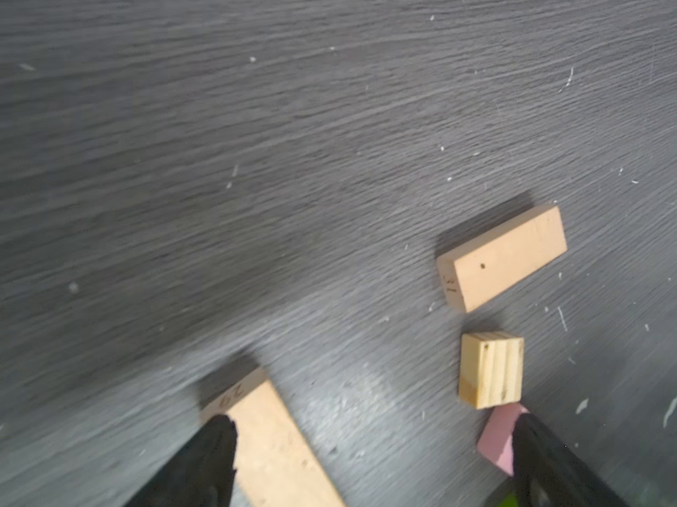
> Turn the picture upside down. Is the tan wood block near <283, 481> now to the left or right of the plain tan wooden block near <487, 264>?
Right
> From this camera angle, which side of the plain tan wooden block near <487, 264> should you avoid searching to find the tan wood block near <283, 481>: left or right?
Right
